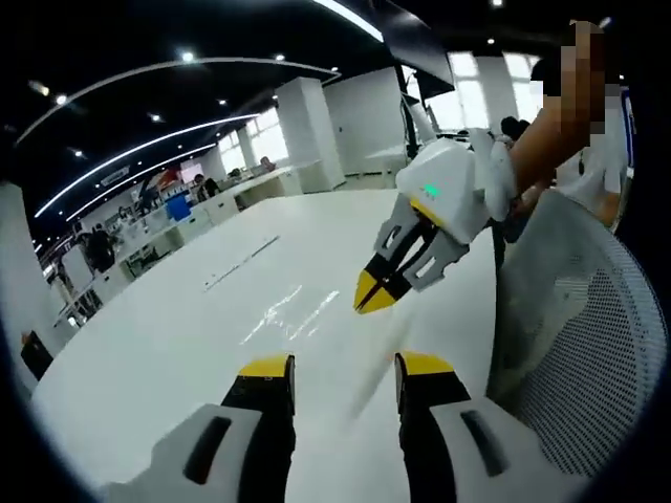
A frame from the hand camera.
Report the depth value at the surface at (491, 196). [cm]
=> Estimated at 12 centimeters.
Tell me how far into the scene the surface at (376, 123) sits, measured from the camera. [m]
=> Approximately 3.78 meters.
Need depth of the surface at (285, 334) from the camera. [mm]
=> Roughly 307 millimeters from the viewpoint.
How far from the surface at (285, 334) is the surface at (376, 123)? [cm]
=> approx 444 centimeters
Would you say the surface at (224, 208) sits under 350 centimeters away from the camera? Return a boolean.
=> true
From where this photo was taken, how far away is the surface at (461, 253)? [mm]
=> It's about 176 millimeters away.
